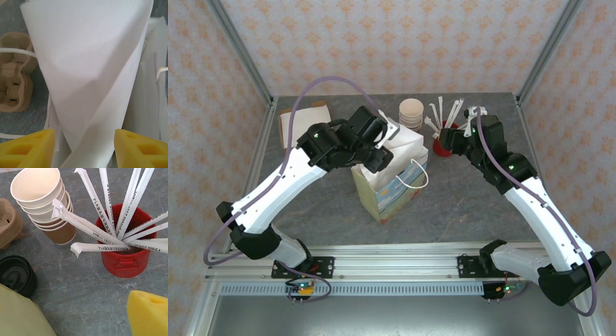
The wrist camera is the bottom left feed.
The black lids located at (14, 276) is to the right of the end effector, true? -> No
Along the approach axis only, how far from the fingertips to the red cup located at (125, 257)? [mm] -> About 174 millimetres
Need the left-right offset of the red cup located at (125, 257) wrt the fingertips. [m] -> Right 0.095 metres
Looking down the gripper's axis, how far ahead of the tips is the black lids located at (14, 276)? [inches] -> About 9.7 inches
